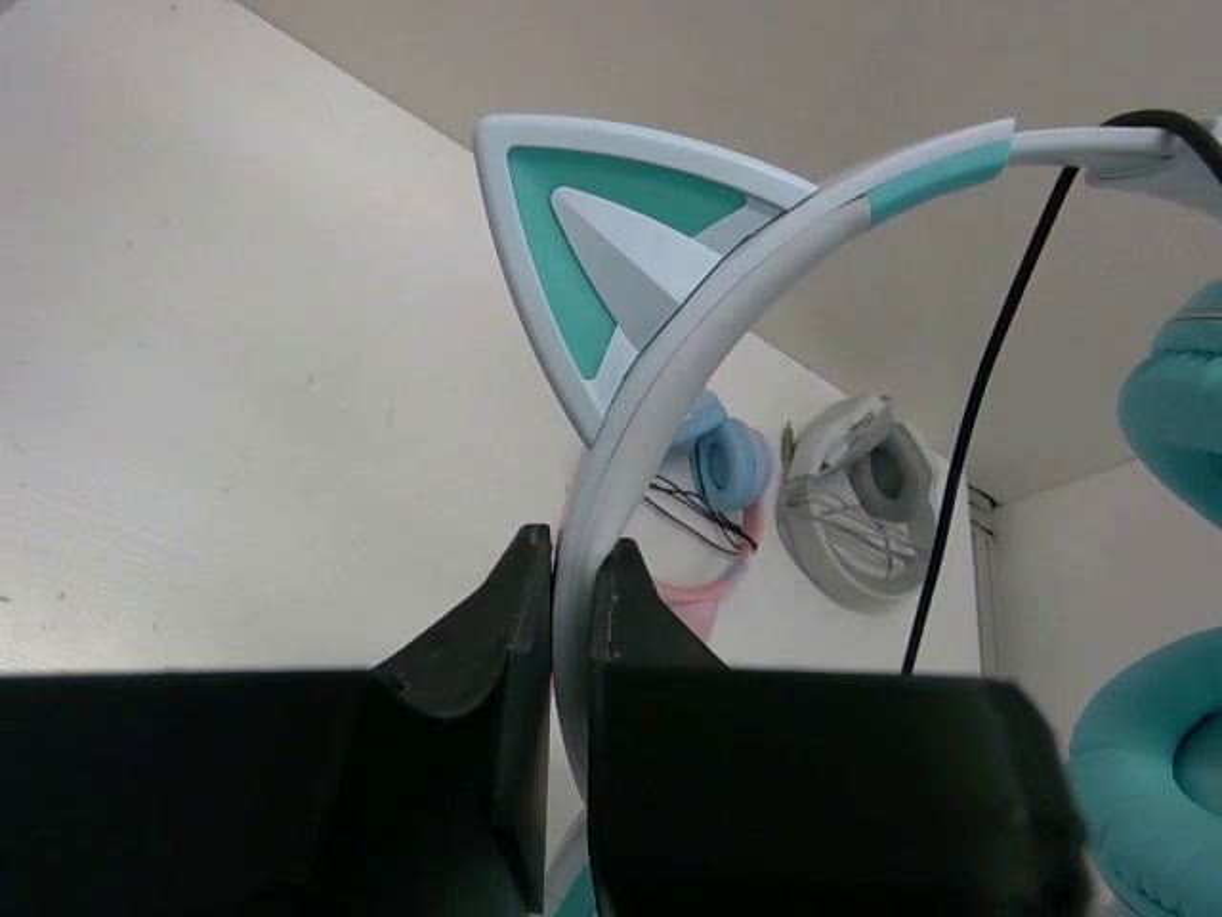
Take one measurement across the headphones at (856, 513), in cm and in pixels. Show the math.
Physical span ≈ 22.1 cm
Endpoints: (856, 396), (856, 608)
Span in the image = 608 - 396 = 212 px
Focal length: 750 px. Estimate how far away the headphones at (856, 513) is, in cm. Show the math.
Depth = focal length · physical span / span in the image = 750 · 22.1 / 212 = 78.2 cm
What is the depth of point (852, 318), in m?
0.835
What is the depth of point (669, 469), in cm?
72.5
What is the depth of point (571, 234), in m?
0.119
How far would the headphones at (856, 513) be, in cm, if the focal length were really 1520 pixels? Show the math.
Depth = focal length · physical span / span in the image = 1520 · 22.1 / 212 = 158.5 cm
